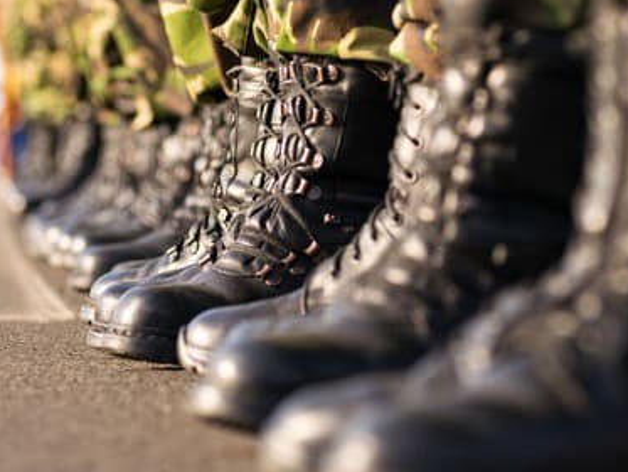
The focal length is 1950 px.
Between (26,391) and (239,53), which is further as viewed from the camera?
(239,53)

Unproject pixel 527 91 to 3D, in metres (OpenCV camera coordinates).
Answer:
(0.24, -0.16, 2.17)

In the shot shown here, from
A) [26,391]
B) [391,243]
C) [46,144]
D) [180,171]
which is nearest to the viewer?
[391,243]

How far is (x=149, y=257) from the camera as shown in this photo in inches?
168

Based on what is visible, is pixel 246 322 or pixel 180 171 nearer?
pixel 246 322

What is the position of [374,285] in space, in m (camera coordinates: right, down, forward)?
(0.07, 0.06, 2.23)

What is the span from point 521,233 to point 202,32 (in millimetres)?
2128

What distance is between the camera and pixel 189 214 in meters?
4.18

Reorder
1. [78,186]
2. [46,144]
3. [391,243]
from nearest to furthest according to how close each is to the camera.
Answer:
[391,243], [78,186], [46,144]

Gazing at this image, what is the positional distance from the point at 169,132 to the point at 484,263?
3.18 m

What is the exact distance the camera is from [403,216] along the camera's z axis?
2439mm

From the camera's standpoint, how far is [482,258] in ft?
7.15

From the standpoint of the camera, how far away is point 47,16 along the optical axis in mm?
8022

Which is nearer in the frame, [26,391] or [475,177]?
[475,177]

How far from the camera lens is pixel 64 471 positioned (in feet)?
6.90

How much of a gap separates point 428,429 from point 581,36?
2.17ft

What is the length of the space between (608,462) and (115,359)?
4.99 ft

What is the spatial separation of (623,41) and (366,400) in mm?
414

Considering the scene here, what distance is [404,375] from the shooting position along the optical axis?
81.2 inches

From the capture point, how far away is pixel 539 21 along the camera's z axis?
7.16 feet

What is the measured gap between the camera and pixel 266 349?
7.16ft

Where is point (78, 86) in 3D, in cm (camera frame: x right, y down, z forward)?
(-92, -58, 759)

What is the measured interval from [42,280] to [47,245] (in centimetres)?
60
